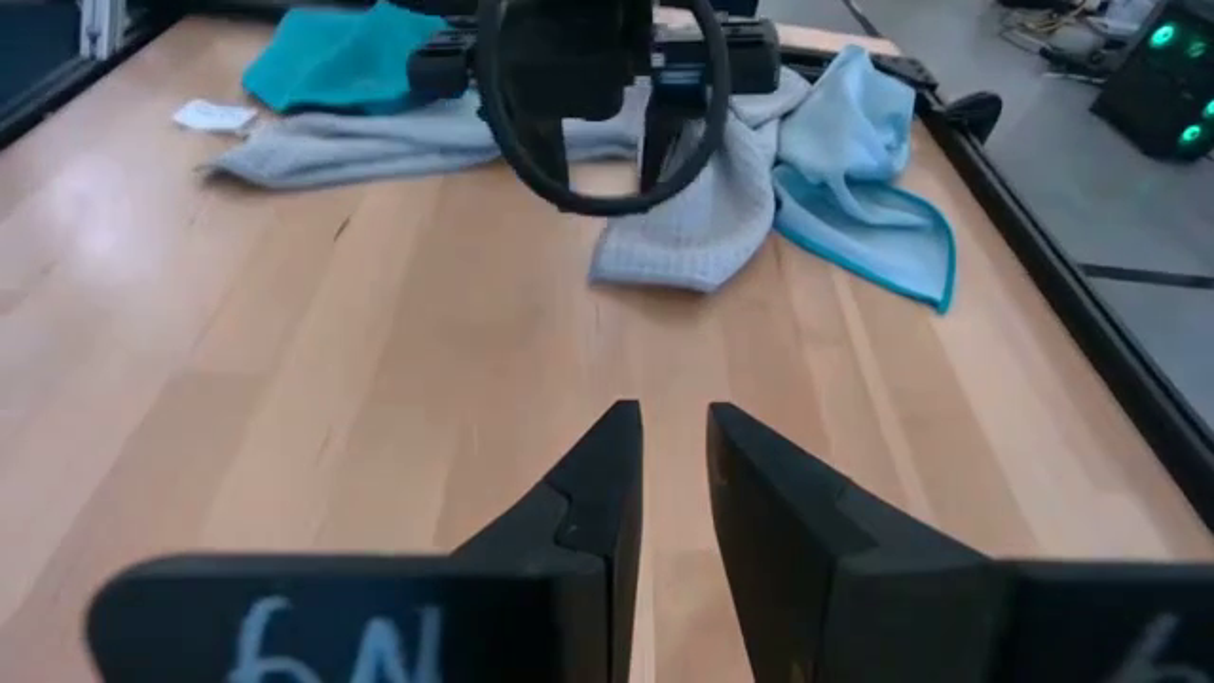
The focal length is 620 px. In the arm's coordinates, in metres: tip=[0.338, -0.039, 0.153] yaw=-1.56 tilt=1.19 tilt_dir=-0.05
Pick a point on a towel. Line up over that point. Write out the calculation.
Towel: pixel (854, 219)
Where the gripper would land: below the picture
Offset right in the picture ≈ 0.187 m
Offset up in the picture ≈ 0.321 m
Picture right, in the arm's axes = (cos(yaw), sin(yaw)) = (cos(-1.56), sin(-1.56)) = (0.011, -1.000)
Picture up, in the arm's axes = (-sin(yaw), cos(yaw)) = (1.000, 0.011)
Move = offset right × picture right + offset up × picture up = 0.187 × (0.011, -1.000) + 0.321 × (1.000, 0.011) = (0.323, -0.183) m
Goal = tip + move = (0.338, -0.039) + (0.323, -0.183) = (0.661, -0.222) m
Length of the move = √(0.323² + (-0.183)²) = 0.371 m
Lined up before the move (within 0.02 m)? 0.371 ≥ 0.02, so no
